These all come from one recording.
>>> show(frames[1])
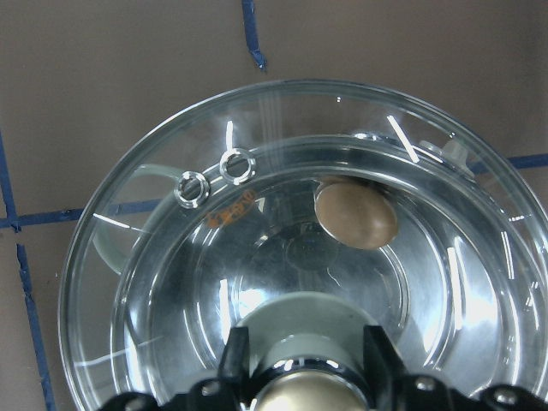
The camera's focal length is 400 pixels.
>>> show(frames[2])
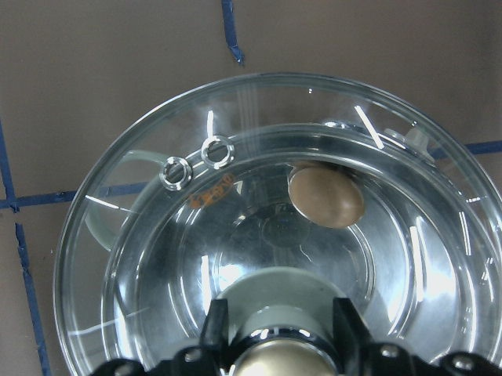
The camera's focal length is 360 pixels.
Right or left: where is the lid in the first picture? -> left
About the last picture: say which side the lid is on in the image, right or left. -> left
